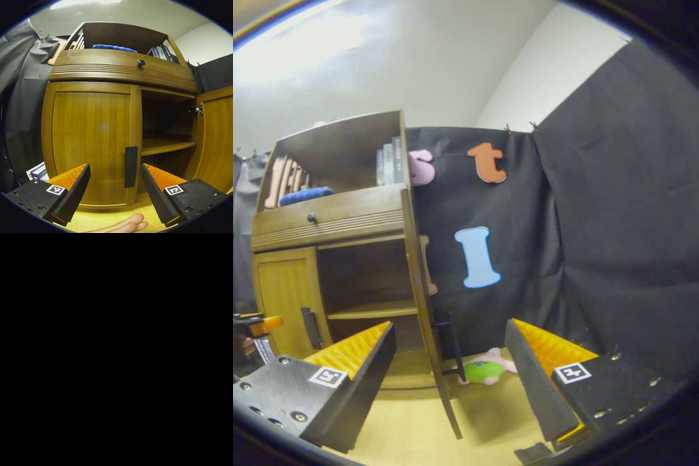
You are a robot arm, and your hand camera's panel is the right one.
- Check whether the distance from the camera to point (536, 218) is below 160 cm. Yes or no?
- Yes.
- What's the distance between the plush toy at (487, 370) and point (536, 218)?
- 83.0 cm.
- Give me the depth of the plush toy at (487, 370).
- 51.2 cm.
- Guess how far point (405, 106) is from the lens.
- 220.2 cm.
